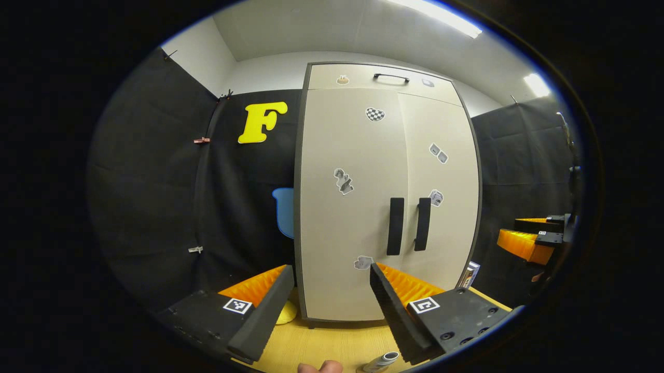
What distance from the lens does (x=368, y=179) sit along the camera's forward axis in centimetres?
36.9

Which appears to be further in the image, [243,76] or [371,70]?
[243,76]

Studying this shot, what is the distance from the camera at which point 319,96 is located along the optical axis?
40.2 cm

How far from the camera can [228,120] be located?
0.827m

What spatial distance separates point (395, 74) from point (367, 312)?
840 mm

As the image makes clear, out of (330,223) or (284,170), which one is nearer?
(330,223)

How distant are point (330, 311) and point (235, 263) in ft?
2.451

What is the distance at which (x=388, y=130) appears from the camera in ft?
1.238

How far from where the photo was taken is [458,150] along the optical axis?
0.363 meters

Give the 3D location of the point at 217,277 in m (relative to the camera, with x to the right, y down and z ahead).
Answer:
(-0.729, 0.644, 0.728)

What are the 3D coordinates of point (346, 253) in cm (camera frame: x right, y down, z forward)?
(3.4, 17.0, 35.9)

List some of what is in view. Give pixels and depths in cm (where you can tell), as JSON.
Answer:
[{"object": "beige cabinet", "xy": [332, 129], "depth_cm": 38.5}, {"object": "wooden table", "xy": [332, 344]}]

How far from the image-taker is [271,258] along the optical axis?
0.848 meters

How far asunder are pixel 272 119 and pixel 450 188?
3.220ft

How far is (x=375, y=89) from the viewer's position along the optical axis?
39.3cm

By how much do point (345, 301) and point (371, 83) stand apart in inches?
28.15

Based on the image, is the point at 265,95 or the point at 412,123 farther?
the point at 265,95

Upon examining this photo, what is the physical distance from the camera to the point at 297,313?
52.7cm
